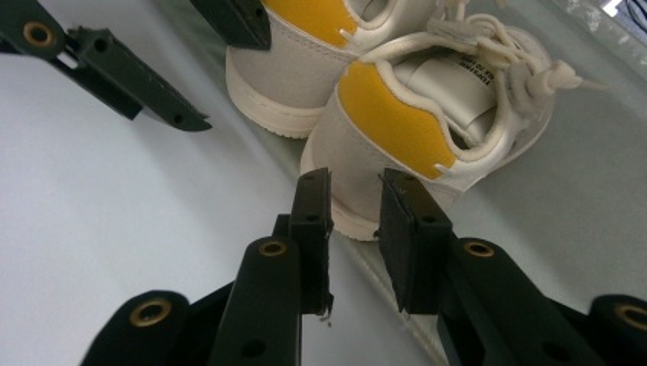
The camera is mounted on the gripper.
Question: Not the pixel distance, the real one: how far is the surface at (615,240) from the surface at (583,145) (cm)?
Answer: 5.9

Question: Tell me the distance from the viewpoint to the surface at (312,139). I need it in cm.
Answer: 12.1

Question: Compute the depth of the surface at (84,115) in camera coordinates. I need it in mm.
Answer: 155

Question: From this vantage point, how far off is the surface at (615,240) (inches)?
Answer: 7.0

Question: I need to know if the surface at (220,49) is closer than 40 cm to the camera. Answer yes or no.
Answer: Yes

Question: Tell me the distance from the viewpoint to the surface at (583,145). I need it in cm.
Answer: 20.1

